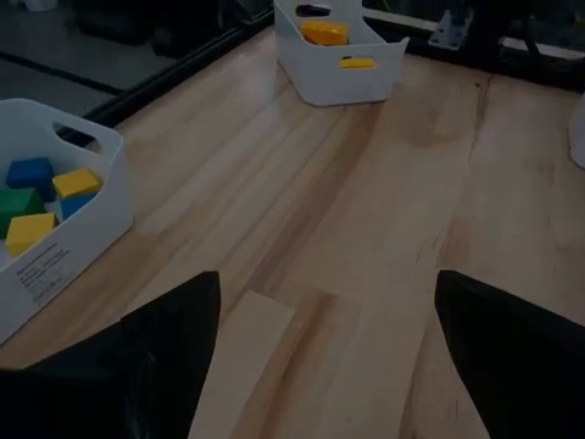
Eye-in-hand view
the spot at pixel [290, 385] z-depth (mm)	257
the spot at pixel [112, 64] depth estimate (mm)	2384
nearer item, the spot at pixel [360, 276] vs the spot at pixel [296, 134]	spot at pixel [360, 276]
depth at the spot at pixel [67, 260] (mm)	290
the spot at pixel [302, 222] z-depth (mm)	363
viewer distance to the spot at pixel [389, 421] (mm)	243
